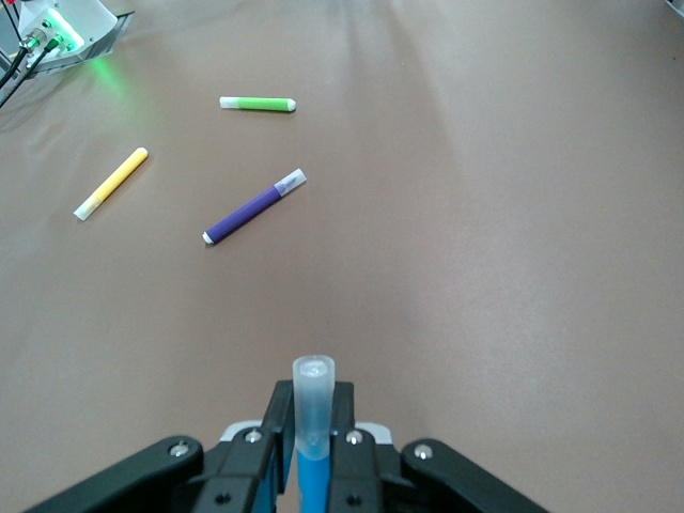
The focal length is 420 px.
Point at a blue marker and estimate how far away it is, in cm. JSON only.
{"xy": [295, 179], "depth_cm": 47.0}
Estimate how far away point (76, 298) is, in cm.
47.2
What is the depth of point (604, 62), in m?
0.45
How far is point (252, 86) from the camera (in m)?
0.63
